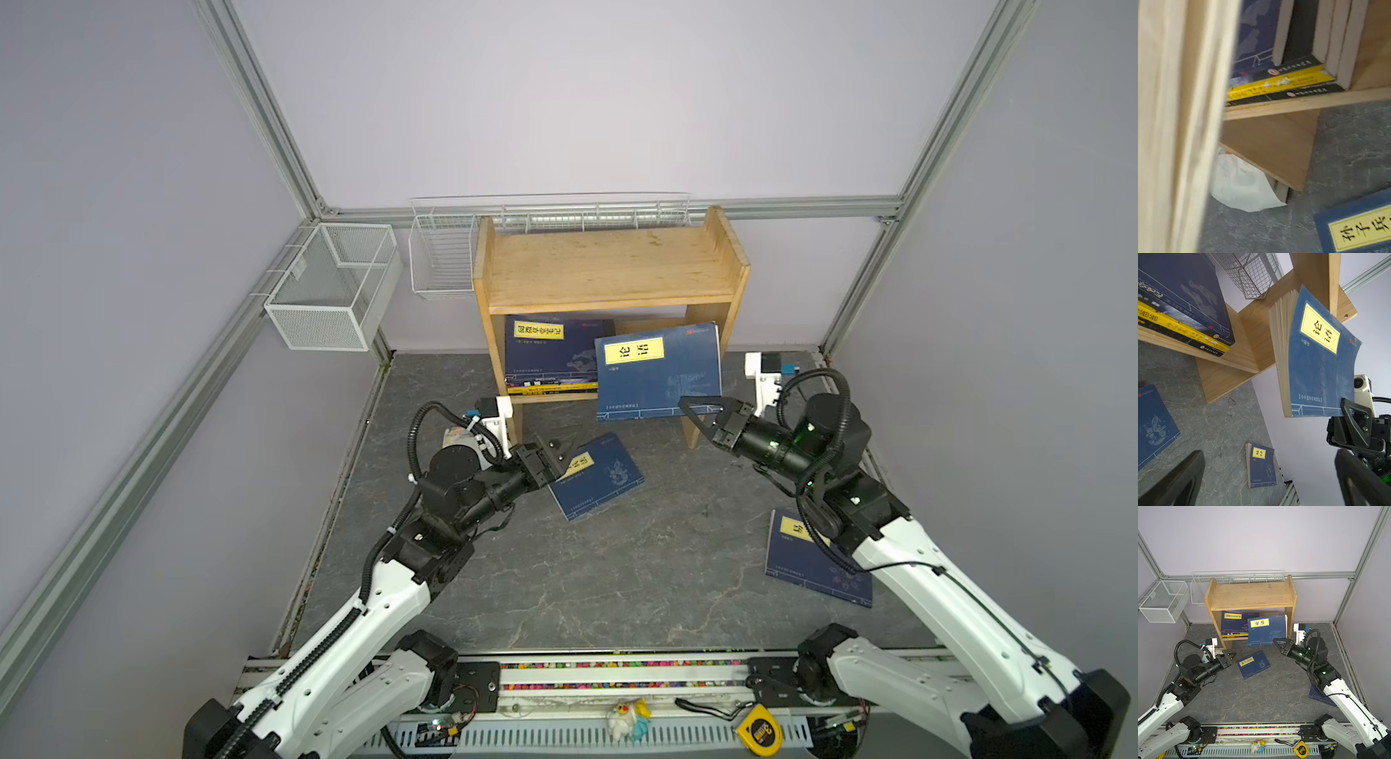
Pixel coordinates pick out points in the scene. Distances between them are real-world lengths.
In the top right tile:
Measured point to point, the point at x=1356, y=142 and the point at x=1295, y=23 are 28.3cm apart.
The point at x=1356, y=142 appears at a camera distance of 53.4cm.
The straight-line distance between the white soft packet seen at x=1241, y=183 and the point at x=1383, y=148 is 18.2cm.
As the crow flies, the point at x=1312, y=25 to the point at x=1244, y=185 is 32.5cm.
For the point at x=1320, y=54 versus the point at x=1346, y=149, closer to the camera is the point at x=1320, y=54.
